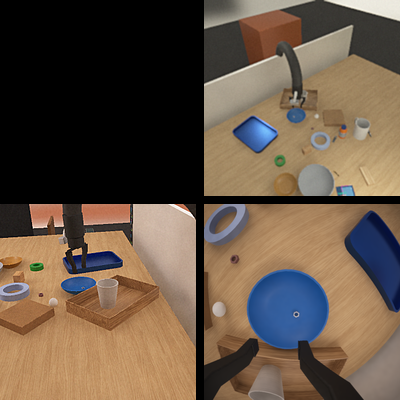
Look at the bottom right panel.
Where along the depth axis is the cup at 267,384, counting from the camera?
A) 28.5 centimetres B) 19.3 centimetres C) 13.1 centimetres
C
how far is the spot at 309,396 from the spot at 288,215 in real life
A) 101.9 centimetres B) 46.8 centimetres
B
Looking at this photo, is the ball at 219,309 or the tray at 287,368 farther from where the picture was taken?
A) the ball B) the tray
B
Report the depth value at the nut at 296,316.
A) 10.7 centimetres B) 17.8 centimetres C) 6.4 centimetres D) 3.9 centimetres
B
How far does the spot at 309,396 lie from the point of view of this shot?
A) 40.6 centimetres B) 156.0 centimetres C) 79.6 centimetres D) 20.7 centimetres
D
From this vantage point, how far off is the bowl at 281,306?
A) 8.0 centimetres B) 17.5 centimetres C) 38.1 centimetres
B
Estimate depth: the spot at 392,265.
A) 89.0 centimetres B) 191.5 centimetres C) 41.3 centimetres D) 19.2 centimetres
D
